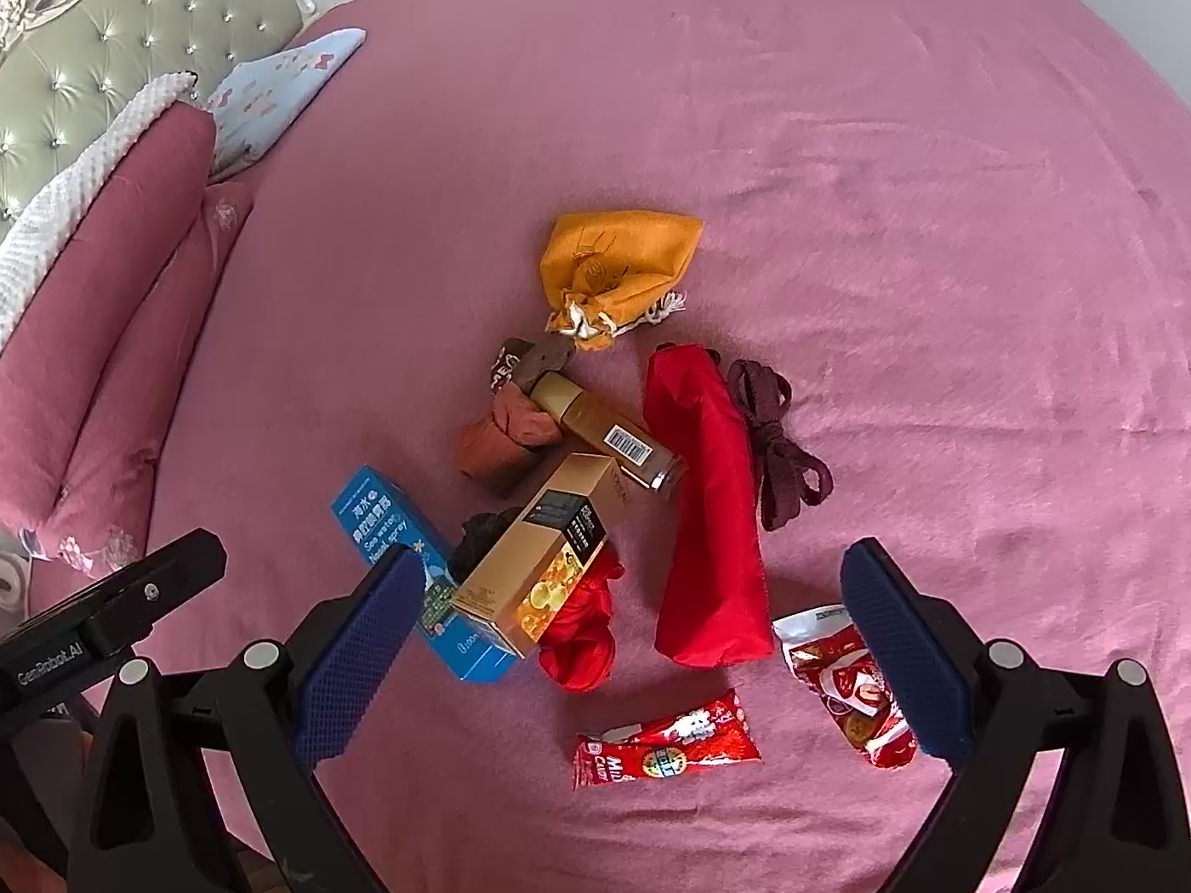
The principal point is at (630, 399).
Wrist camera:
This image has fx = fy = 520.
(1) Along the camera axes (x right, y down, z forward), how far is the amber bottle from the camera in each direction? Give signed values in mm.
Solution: (-14, 18, 321)
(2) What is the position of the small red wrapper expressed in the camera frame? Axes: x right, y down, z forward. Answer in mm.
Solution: (19, 186, 242)
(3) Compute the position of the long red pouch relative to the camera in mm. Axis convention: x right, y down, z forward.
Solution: (38, 52, 263)
